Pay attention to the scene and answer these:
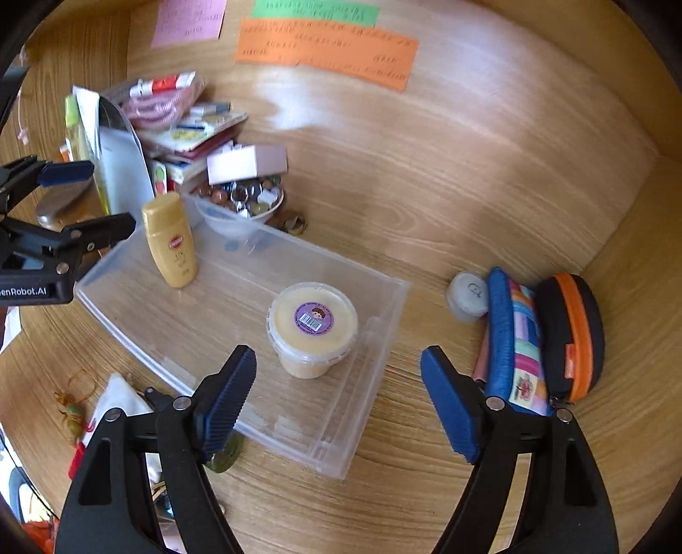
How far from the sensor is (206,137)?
0.221 meters

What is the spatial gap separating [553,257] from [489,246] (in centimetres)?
9.8

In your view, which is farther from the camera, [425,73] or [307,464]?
[425,73]

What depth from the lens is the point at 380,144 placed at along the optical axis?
10.24 inches

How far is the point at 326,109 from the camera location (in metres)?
0.248

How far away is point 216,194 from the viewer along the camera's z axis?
0.880ft

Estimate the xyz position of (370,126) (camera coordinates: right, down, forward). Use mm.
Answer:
(36, -170, 249)

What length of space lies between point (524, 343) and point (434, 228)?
0.578 feet

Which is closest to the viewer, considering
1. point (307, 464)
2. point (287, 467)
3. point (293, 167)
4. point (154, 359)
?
point (307, 464)

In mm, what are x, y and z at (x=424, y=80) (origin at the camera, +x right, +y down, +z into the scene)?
(87, -201, 193)

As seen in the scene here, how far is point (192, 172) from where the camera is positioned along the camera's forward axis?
0.817 feet

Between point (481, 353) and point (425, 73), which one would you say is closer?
point (425, 73)

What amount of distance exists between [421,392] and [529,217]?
23.9 centimetres

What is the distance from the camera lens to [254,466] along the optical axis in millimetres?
167

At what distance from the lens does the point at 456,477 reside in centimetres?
18.4

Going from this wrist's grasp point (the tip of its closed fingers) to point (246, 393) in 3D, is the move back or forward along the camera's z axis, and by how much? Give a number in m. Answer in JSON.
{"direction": "back", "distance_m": 0.036}

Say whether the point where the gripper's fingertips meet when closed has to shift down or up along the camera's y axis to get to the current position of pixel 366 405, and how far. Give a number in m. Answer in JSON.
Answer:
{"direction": "down", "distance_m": 0.038}

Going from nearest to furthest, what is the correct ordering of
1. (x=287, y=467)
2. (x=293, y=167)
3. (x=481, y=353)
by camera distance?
(x=287, y=467) → (x=481, y=353) → (x=293, y=167)

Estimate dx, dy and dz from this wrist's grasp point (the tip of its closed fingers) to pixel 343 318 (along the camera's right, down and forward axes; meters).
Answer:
(0.003, -0.010, 0.068)

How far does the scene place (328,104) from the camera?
0.243m

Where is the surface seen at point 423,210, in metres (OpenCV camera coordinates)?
(0.104, -0.088, 0.298)

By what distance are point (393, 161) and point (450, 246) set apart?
131 mm

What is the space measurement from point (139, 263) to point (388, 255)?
33.4 centimetres

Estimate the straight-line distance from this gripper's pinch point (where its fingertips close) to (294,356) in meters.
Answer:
0.057

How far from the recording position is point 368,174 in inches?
11.39

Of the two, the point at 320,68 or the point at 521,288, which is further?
the point at 521,288

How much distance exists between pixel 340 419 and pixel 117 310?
264 mm
